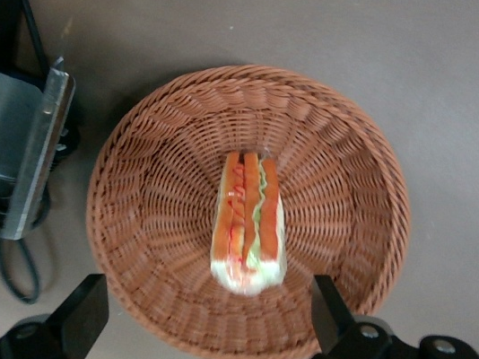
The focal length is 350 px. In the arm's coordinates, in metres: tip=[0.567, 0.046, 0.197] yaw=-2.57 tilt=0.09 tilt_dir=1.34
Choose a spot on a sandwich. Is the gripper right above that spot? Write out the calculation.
Sandwich: pixel (249, 219)
Going straight down, the gripper lands at: (230, 203)
Offset right in the image ≈ 0.015 m
Offset up in the image ≈ -0.008 m
Image right, in the arm's axes = (cos(yaw), sin(yaw)) = (cos(-2.57), sin(-2.57)) = (-0.841, -0.541)
Image up, in the arm's axes = (-sin(yaw), cos(yaw)) = (0.541, -0.841)
Move = offset right · image right + offset up · image up = 0.015 · (-0.841, -0.541) + (-0.008) · (0.541, -0.841) = (-0.017, -0.001) m
New position = tip + move = (0.567, 0.046) + (-0.017, -0.001) = (0.550, 0.045) m
Length of the move = √((-0.017)² + (-0.001)²) = 0.017 m
Lined up (within 0.02 m)? 0.017 < 0.02, so yes
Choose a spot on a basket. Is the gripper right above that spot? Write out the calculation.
Basket: pixel (156, 182)
Going straight down, the gripper lands at: (230, 203)
Offset right in the image ≈ -0.082 m
Offset up in the image ≈ -0.003 m
Image right, in the arm's axes = (cos(yaw), sin(yaw)) = (cos(-2.57), sin(-2.57)) = (-0.841, -0.541)
Image up, in the arm's axes = (-sin(yaw), cos(yaw)) = (0.541, -0.841)
Move = offset right · image right + offset up · image up = -0.082 · (-0.841, -0.541) + (-0.003) · (0.541, -0.841) = (0.067, 0.047) m
New position = tip + move = (0.567, 0.046) + (0.067, 0.047) = (0.634, 0.093) m
Length of the move = √(0.067² + 0.047²) = 0.082 m
Lined up (within 0.02 m)? 0.082 ≥ 0.02, so no
